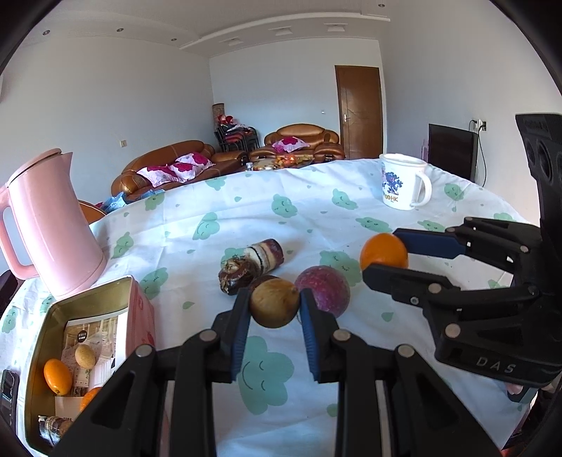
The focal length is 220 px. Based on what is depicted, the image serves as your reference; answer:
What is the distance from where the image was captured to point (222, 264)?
0.272 meters

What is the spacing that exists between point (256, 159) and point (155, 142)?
1655 millimetres

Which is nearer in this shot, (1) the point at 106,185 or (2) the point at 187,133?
(1) the point at 106,185

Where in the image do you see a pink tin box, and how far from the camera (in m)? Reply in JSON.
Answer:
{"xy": [138, 309], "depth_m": 0.166}

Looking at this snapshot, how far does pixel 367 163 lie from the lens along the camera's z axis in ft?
1.497

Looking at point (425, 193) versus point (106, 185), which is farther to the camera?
point (106, 185)

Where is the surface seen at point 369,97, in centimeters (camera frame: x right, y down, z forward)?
(184.4, -278.8, 320.1)

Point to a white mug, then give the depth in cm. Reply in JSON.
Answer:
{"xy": [404, 182], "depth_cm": 33.1}

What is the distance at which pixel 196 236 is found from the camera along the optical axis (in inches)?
13.65

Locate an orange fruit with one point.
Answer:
(57, 376)

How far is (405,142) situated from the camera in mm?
2782

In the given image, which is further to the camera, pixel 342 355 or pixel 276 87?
pixel 276 87

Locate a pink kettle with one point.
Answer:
[52,225]

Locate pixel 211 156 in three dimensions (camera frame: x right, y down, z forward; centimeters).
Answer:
(-108.2, -143.1, 334.6)

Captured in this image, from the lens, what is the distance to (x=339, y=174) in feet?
1.419

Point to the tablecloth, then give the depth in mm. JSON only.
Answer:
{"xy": [196, 246], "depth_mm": 320}

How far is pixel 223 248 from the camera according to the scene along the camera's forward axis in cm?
30.5

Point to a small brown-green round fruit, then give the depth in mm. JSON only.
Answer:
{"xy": [274, 302], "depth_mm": 103}

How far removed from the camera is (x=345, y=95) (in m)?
3.307

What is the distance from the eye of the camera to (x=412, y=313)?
0.168m

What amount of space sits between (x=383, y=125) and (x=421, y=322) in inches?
177.72

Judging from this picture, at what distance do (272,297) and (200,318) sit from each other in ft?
0.419

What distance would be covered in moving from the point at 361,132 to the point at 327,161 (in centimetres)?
143.7
